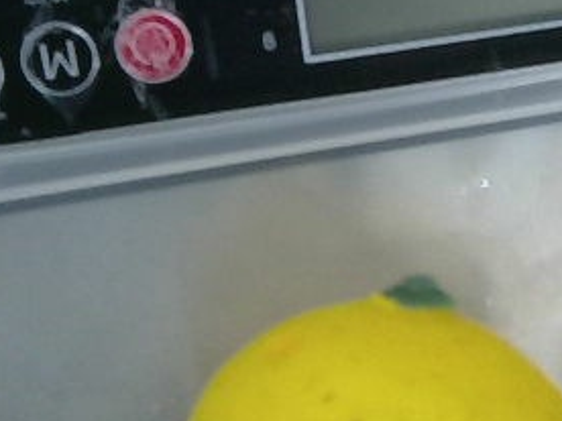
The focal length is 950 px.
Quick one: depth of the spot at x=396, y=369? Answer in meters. Roughly 0.144 m
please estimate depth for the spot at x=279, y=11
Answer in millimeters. Roughly 163 mm
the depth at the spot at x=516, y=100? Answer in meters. Roughly 0.160 m
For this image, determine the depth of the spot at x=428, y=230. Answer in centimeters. Roughly 16.1 cm
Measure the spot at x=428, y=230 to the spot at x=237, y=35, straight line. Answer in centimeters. Roughly 4.7 cm
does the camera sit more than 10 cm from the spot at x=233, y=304 Yes
